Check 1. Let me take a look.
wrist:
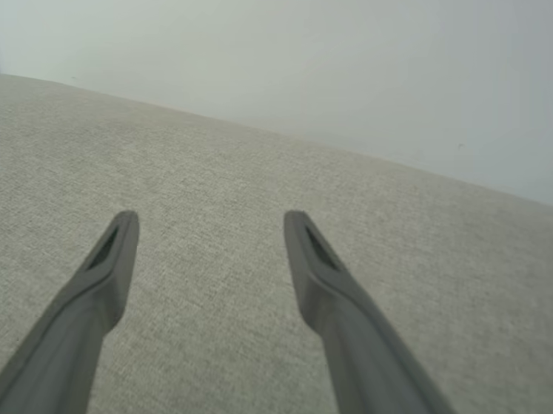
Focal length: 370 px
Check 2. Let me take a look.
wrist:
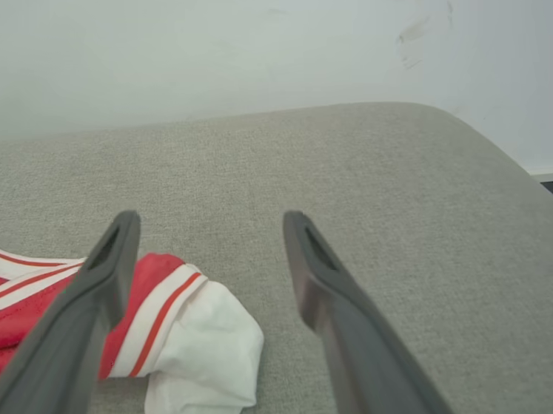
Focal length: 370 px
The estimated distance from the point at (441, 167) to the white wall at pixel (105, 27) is 471 millimetres.
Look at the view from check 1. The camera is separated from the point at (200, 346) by 138 millimetres.
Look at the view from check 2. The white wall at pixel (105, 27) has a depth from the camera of 480 millimetres.
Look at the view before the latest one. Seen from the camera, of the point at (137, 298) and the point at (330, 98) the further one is the point at (330, 98).
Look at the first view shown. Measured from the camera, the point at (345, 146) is 530 millimetres away.
